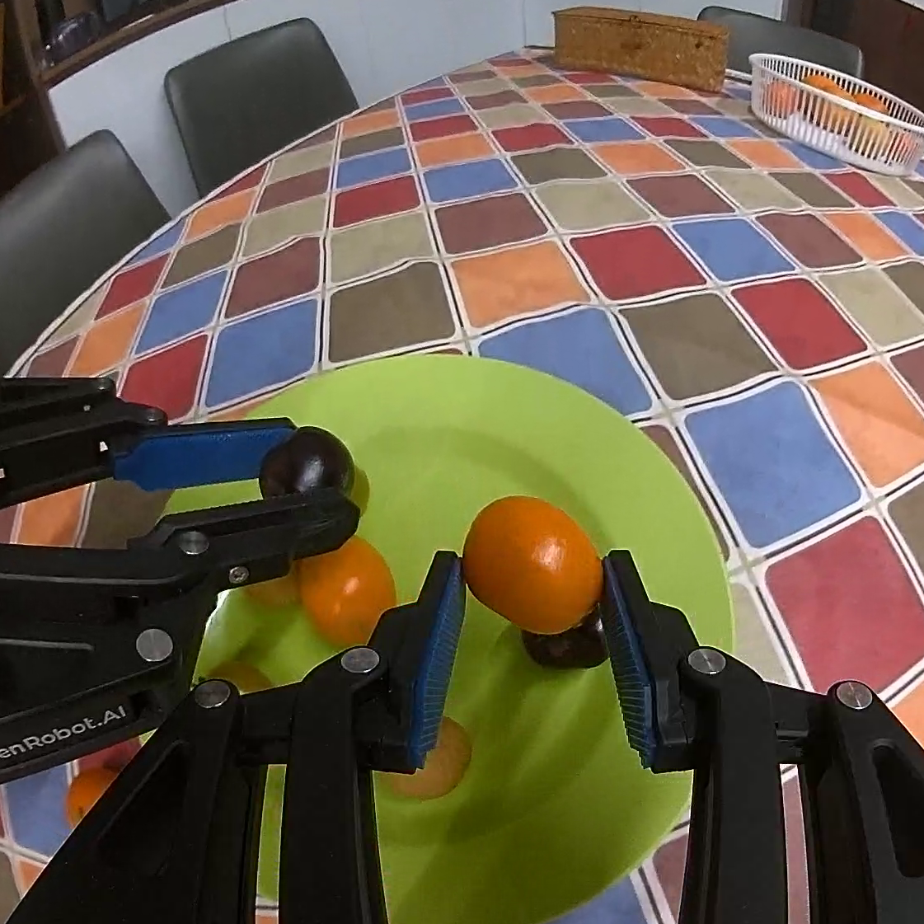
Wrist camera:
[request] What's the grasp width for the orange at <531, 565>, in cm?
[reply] 3.4 centimeters
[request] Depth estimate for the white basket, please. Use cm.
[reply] 41.9 centimeters
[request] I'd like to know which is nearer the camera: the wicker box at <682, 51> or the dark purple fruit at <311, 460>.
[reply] the dark purple fruit
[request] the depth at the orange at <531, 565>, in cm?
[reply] 10.9 centimeters
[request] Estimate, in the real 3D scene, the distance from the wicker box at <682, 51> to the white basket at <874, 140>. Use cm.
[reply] 29.6 centimeters
